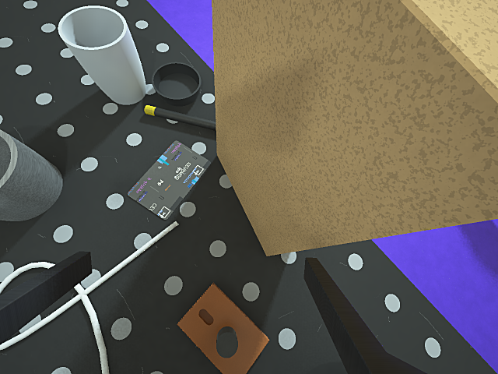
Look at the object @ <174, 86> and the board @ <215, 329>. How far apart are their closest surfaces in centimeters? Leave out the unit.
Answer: 22
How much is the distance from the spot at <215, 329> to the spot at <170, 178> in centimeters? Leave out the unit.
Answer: 16
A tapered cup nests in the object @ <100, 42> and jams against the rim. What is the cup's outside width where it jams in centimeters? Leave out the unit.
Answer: 5
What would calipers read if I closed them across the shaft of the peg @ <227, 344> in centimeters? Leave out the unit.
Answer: 2
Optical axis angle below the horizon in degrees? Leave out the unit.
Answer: 69
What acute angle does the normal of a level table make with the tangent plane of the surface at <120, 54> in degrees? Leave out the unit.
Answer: 1
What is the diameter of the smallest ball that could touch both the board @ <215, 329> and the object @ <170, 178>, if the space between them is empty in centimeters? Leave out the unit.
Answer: 8
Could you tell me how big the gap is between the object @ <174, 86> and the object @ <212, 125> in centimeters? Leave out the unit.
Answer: 1
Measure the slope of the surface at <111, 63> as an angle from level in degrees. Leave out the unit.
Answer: 89
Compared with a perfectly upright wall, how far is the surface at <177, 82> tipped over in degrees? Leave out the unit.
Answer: 90
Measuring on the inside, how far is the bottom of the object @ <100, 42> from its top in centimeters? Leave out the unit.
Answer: 8
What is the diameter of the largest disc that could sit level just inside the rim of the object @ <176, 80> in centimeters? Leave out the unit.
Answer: 6
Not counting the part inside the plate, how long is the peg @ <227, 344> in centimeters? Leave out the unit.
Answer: 2
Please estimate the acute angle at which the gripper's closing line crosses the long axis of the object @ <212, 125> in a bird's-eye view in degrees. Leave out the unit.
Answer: 10
